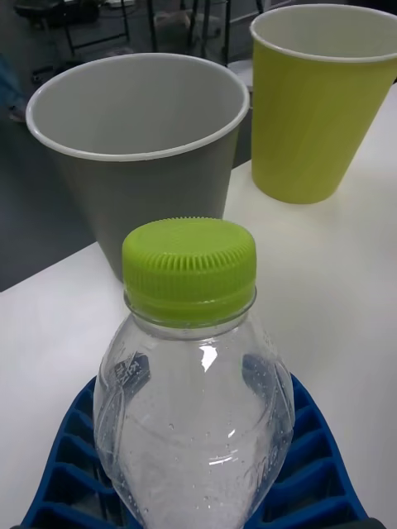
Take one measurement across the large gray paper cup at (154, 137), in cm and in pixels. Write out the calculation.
Real size ≈ 19.2 cm
Endpoints: (71, 187), (243, 84)
Apparent size = √((243 − 71)² + (187 − 84)²) = 200 px
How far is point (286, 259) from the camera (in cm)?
47.4
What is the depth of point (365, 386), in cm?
36.0
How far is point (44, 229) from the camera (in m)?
1.58
